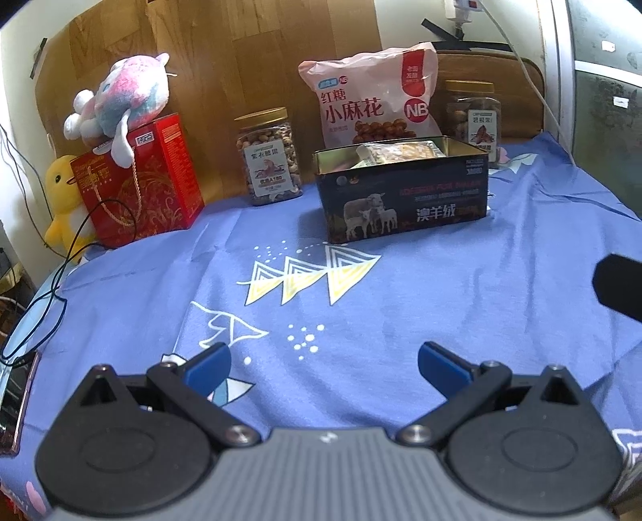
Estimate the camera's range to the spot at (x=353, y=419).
0.177 m
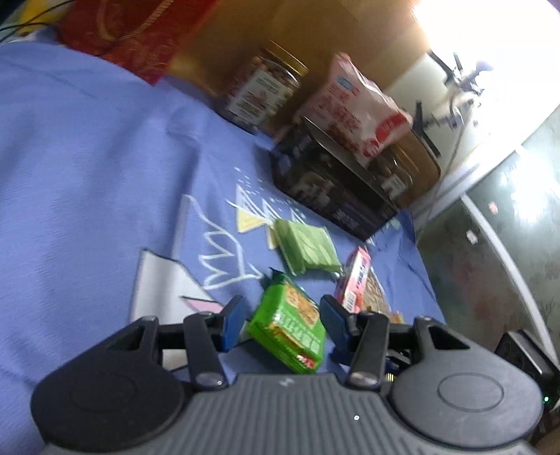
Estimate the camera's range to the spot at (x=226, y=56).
0.393 m
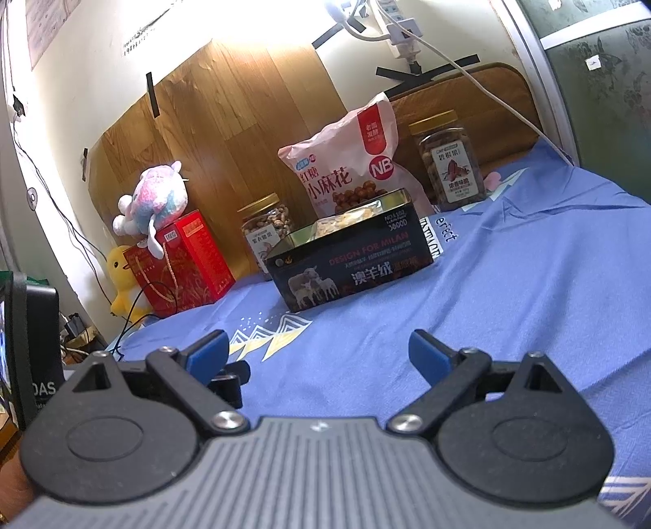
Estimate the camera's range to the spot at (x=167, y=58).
0.557 m
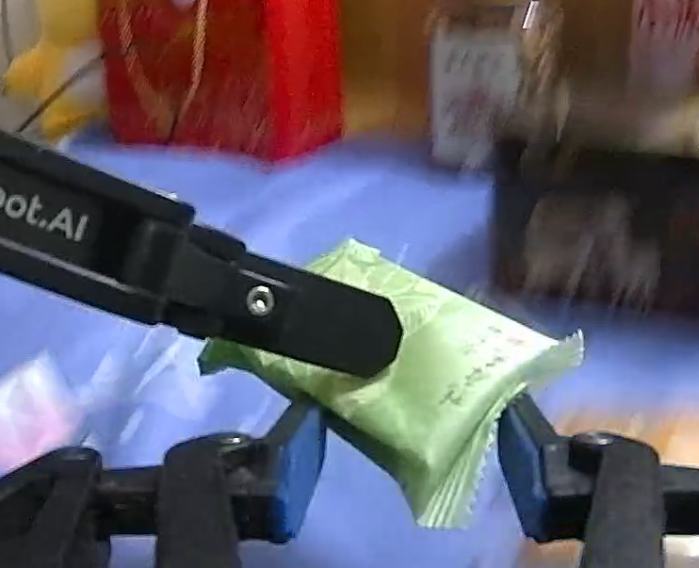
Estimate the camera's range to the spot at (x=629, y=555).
0.066 m
